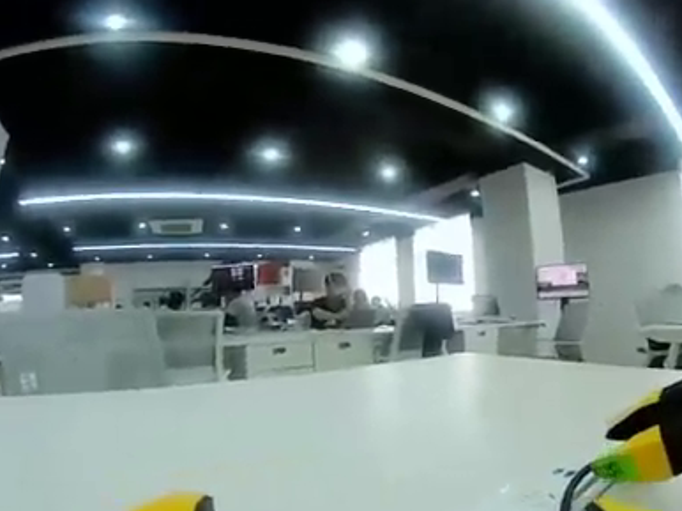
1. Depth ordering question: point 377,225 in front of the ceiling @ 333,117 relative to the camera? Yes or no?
No.
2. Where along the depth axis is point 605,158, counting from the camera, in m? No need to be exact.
3.8 meters or so.
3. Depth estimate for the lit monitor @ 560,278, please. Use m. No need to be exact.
Approximately 3.4 meters.
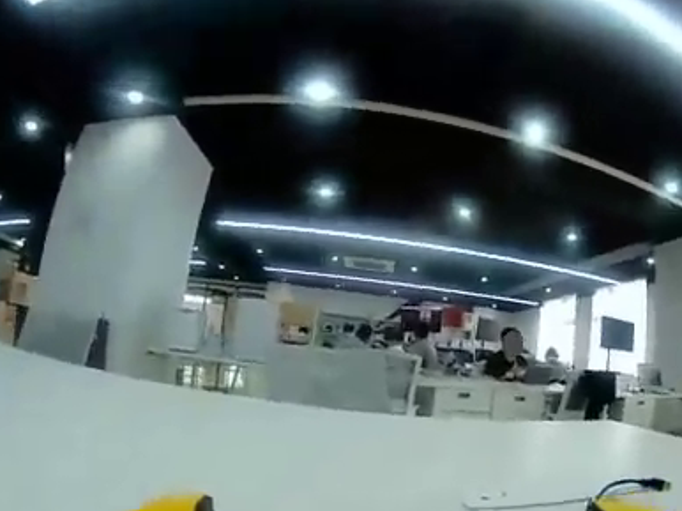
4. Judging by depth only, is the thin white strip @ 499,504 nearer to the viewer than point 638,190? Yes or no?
Yes.
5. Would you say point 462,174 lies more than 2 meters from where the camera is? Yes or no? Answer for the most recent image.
Yes.
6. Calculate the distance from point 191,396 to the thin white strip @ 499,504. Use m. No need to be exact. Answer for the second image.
Estimated: 0.8 meters.
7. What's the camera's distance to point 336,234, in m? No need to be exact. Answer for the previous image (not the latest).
6.5 meters.
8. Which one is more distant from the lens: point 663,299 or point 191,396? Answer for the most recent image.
Point 663,299 is further away.
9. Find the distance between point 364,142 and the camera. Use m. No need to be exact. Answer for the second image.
Roughly 3.7 meters from the viewpoint.
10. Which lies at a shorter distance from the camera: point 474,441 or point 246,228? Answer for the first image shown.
Point 474,441 is nearer the lens.
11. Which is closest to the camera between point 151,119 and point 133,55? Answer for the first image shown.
point 133,55
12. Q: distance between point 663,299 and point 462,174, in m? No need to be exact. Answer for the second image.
2.9 meters
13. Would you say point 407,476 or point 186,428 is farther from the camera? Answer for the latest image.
point 186,428
